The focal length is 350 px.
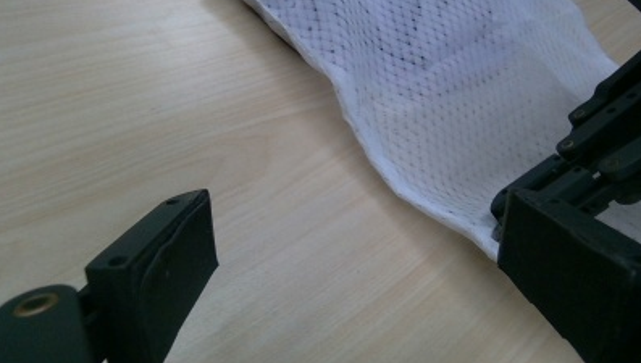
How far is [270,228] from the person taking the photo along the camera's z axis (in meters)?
0.177

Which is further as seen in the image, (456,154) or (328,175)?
(456,154)

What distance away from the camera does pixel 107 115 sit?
0.191 meters

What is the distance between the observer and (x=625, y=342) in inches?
2.46

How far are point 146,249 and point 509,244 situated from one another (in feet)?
0.289

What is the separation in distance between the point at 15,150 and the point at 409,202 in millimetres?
201

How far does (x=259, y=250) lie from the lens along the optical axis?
17.0 centimetres

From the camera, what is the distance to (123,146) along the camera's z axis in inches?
7.22

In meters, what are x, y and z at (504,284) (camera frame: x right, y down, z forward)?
(0.100, 0.056, 0.187)

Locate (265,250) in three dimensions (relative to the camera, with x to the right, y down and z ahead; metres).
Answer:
(-0.027, 0.034, 0.171)

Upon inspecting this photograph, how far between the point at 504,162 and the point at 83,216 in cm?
24.1

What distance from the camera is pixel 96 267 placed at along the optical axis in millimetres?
61

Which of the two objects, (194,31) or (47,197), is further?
(194,31)

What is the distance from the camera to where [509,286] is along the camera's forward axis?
0.188 metres

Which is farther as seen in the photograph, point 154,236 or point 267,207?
point 267,207

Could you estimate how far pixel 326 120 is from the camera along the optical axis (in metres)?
0.221

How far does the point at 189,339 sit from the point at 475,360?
131mm
